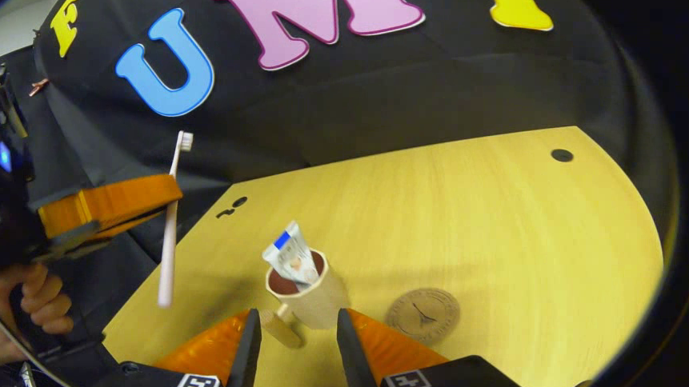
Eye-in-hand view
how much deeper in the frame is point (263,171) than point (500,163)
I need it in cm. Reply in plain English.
The additional distance from the camera to point (263,171), beyond point (500,163), is 30.7 centimetres.
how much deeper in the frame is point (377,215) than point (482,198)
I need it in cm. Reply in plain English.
The additional distance from the camera to point (377,215), beyond point (482,198), is 7.0 centimetres.
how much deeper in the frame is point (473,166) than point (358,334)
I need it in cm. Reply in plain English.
The additional distance from the camera to point (473,166), beyond point (358,334), is 35.6 centimetres.
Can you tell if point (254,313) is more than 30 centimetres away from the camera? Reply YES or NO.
NO
